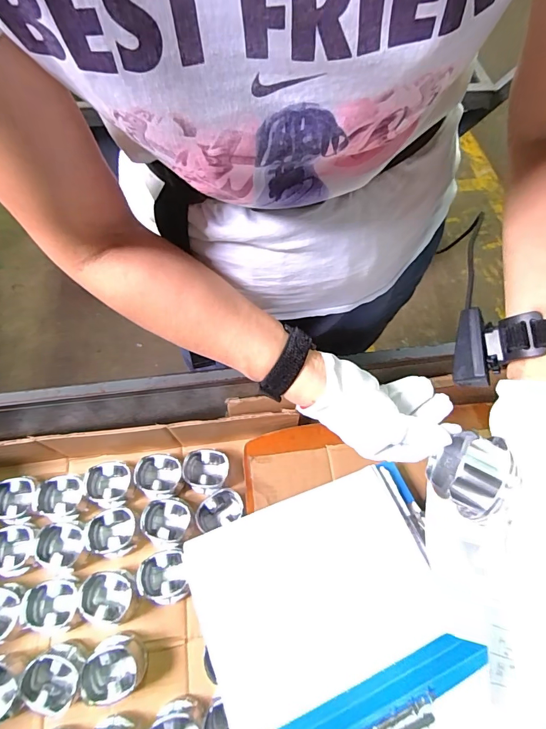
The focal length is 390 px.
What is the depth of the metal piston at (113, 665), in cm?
53.3
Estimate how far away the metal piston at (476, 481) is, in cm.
34.1
